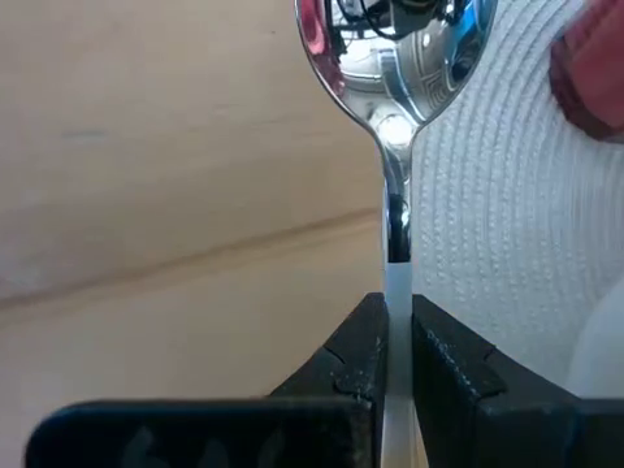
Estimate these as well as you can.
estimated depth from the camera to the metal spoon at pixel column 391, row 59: 88 mm
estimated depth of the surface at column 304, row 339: 162 mm
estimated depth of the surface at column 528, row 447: 40 mm
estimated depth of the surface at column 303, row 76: 171 mm
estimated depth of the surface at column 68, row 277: 162 mm
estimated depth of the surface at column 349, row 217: 166 mm
